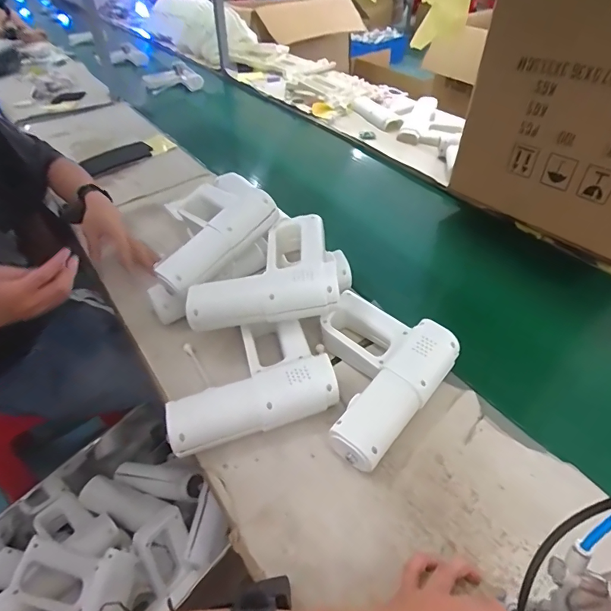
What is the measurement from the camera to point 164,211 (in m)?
0.943

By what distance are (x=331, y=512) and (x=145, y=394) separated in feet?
1.959

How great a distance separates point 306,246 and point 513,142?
1.421ft

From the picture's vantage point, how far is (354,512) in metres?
0.459

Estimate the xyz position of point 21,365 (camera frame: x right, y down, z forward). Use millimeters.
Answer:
(-538, 114, 789)

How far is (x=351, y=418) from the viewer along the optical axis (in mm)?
489

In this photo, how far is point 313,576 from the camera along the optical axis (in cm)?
41.9

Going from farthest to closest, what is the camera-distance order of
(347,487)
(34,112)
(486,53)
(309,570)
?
(34,112) → (486,53) → (347,487) → (309,570)

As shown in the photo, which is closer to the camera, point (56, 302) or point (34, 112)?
point (56, 302)

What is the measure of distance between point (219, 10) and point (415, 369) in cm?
167.9

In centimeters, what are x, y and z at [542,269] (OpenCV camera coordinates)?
(46.6, -7.1, 82.0)

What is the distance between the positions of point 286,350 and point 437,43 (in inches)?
66.22

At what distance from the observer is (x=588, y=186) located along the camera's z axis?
666 mm

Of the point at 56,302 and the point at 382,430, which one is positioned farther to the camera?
the point at 56,302

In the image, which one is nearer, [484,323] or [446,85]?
[484,323]

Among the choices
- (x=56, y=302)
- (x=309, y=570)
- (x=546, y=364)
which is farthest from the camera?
(x=546, y=364)

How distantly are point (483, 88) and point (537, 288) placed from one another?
39.8cm

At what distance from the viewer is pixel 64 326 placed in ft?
2.718

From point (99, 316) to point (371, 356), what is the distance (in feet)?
2.054

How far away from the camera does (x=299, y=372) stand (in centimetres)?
52.1

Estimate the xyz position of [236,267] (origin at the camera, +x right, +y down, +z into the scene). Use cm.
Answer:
(-11.1, -6.1, 67.0)

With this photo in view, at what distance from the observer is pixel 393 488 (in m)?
0.473

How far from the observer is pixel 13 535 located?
0.821 meters
